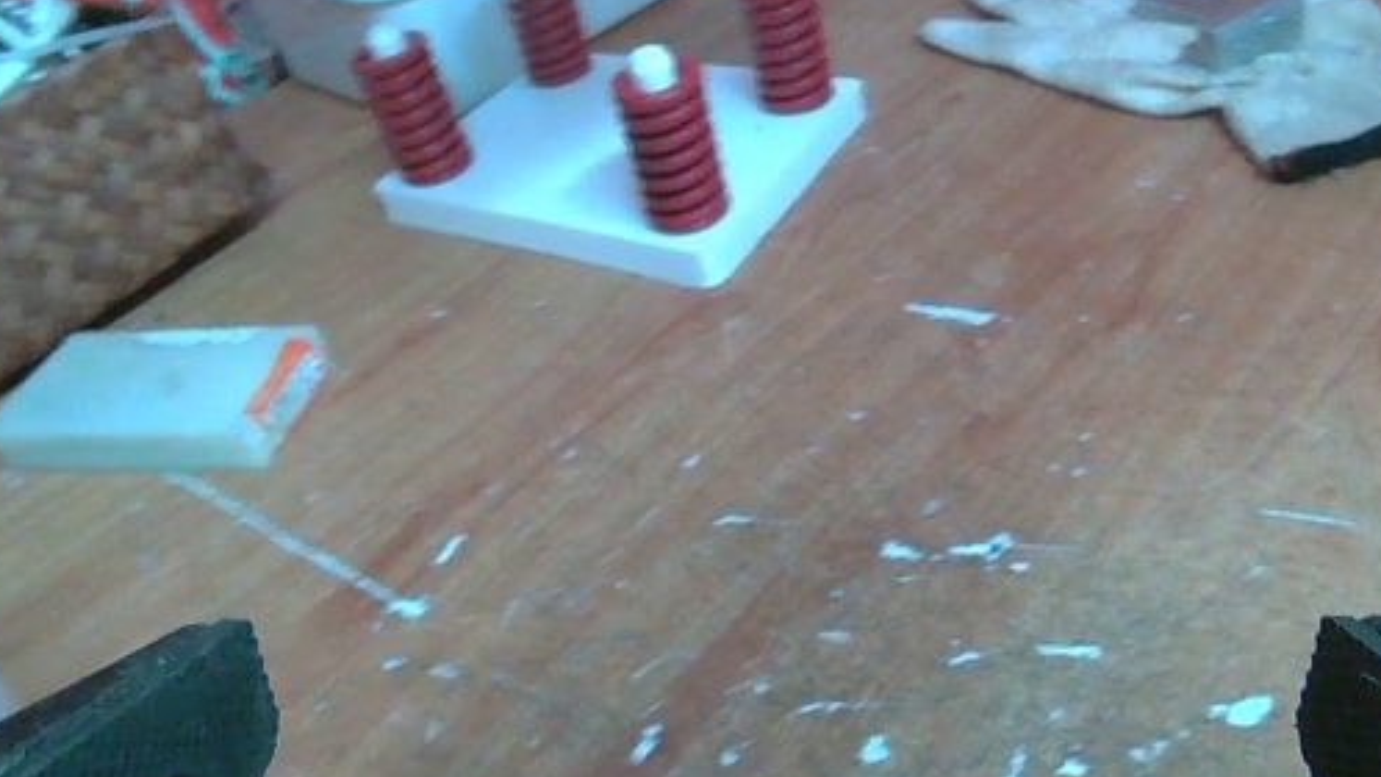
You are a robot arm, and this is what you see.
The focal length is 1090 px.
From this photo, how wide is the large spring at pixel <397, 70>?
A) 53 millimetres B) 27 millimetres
B)
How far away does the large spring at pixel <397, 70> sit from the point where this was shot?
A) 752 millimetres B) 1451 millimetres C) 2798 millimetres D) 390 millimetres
D)
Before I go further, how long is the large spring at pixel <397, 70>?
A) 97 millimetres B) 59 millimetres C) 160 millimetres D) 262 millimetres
B)
